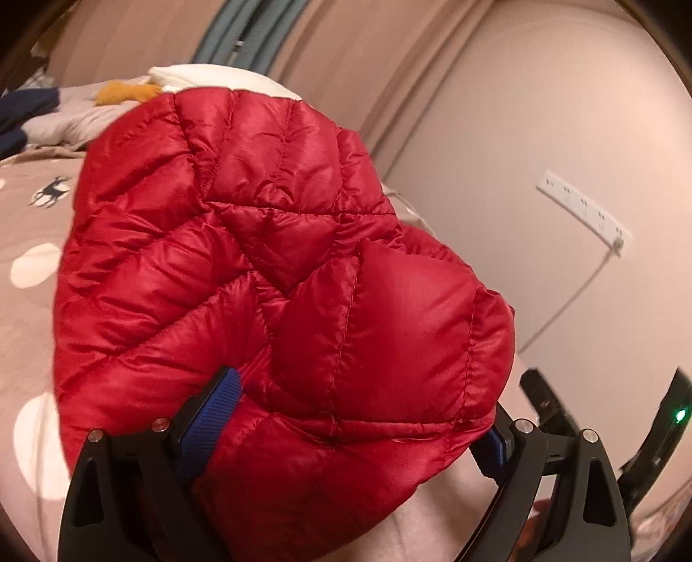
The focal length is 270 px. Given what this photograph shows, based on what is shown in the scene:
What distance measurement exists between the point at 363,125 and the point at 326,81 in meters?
0.34

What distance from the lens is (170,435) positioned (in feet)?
0.20

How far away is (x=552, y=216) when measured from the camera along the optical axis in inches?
27.96

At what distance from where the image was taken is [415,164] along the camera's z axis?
1320mm

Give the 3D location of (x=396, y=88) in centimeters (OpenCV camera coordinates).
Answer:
(28.3, -115.9, 113.4)

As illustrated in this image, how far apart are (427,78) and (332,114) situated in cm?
61.6

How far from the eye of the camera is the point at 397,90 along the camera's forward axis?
114.0 centimetres

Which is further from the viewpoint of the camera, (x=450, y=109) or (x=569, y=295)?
(x=450, y=109)

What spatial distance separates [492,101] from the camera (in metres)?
0.89

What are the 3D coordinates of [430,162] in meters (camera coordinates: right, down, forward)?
(0.447, -0.711, 1.237)

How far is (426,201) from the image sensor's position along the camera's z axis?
4.079 feet

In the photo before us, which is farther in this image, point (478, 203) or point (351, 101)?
point (351, 101)

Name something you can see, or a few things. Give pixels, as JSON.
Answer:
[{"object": "bed", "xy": [30, 216]}]

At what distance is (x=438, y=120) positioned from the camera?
118.3cm

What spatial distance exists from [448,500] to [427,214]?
4.128ft

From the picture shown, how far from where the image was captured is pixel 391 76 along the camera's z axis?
1.06m

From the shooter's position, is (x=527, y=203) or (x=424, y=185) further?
(x=424, y=185)
